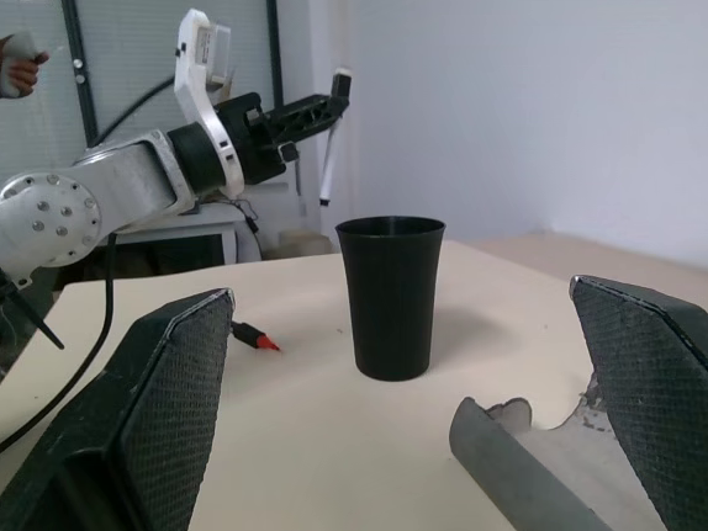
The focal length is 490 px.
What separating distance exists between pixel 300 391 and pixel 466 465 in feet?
0.462

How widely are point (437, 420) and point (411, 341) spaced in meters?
0.065

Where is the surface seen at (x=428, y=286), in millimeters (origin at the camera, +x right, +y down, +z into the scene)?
(56, 15, 364)

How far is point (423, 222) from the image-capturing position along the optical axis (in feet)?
1.292

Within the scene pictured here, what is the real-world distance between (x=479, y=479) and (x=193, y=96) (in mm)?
271

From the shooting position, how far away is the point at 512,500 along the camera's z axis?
0.757 ft

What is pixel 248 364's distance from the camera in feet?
1.339

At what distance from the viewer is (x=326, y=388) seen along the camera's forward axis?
1.200ft

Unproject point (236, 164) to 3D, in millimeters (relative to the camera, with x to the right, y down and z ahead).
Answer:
(-74, -64, 308)

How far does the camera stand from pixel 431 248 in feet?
1.148

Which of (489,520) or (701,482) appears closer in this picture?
(701,482)

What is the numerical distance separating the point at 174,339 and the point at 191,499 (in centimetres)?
2.6

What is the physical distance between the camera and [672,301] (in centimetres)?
7.7

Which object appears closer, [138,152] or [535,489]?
[535,489]

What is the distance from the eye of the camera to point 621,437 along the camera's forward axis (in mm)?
83

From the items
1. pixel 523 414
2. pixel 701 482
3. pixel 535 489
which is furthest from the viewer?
pixel 523 414

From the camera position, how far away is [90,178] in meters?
0.286

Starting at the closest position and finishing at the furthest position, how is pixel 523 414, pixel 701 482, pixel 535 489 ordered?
pixel 701 482 < pixel 535 489 < pixel 523 414

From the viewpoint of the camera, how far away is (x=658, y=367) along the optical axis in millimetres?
73

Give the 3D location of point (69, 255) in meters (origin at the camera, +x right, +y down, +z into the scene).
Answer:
(-0.170, -0.006, 0.292)

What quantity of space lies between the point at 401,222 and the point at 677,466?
0.341 meters

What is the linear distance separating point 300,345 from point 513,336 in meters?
0.192

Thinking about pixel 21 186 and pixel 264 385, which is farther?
pixel 264 385
